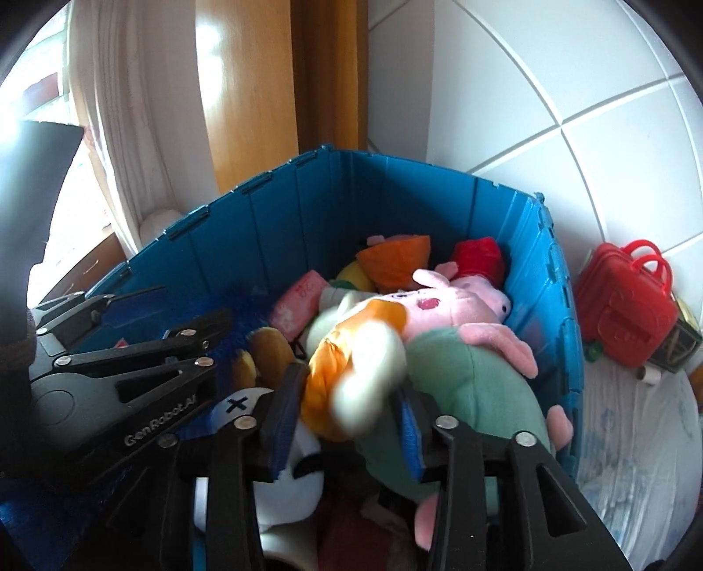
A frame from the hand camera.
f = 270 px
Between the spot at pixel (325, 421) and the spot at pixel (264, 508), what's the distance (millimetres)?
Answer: approx 52 mm
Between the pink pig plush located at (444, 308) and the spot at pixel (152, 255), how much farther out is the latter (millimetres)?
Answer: About 53 mm.
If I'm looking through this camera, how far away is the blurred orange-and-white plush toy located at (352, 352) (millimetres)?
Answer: Approximately 110 mm.
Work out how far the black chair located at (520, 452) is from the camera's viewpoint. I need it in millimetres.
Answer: I can't find the black chair in this picture.
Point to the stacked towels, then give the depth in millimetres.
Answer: I'd need a view that shows the stacked towels, and this one doesn't.
